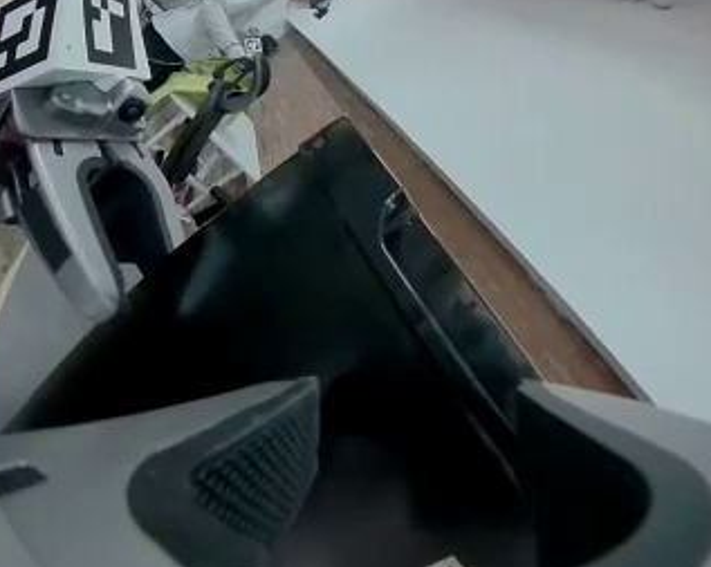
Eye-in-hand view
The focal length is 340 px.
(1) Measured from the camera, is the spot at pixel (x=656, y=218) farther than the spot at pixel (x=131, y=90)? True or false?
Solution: True.
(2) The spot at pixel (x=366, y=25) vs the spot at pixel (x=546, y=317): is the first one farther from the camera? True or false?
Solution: True.
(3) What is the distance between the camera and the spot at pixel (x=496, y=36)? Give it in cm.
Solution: 130.7 centimeters.
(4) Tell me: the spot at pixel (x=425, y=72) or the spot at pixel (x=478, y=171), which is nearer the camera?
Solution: The spot at pixel (x=478, y=171).
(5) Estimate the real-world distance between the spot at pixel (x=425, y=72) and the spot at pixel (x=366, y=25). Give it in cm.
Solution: 122.7 centimeters.
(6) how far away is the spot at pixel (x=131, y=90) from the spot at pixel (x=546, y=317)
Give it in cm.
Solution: 96.1 centimeters.
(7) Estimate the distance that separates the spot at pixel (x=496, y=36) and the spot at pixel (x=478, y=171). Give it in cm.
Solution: 94.1 centimeters.
